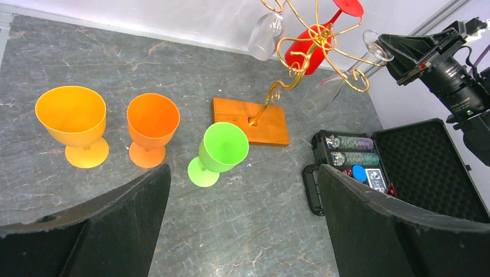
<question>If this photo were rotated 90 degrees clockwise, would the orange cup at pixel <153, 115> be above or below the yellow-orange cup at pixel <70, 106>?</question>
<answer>below</answer>
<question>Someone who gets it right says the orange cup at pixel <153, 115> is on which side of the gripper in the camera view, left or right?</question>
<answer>left</answer>
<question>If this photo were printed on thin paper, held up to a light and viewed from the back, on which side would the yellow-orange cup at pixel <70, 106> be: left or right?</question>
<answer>right</answer>
